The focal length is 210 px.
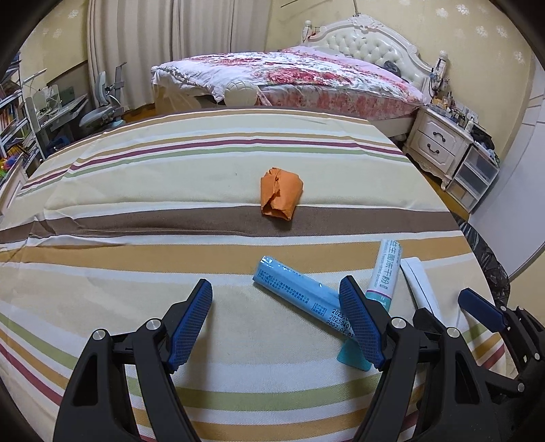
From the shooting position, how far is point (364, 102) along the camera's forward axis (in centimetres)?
82.7

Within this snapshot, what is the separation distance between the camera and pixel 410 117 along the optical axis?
124.5 centimetres

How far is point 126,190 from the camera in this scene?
175 millimetres

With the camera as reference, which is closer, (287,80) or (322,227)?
(322,227)

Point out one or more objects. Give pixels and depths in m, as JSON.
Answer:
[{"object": "floral cover", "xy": [306, 75], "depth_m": 0.630}, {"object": "striped cloth", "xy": [136, 265], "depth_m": 0.127}, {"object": "blue packet", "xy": [296, 296], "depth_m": 0.116}, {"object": "flat white packet", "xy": [419, 285], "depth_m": 0.128}, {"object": "crumpled orange paper", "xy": [280, 194], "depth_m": 0.161}]

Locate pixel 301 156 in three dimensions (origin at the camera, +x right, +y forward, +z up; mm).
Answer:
(29, 226, 82)

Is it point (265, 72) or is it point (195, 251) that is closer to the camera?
point (195, 251)

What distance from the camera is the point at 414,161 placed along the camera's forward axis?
1520 millimetres

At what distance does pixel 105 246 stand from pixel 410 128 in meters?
2.006

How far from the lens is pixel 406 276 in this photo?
5.34 inches

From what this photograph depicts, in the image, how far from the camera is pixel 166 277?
0.124m

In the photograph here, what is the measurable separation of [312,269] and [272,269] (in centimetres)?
3.1

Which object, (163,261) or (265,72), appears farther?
(265,72)

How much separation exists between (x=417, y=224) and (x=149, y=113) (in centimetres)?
280.5

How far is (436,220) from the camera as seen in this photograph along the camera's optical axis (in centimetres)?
17.9

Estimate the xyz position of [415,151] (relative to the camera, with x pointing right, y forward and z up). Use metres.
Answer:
(1.209, 1.423, 0.665)

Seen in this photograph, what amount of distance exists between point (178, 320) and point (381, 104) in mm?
1275

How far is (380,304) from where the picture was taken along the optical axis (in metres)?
0.085
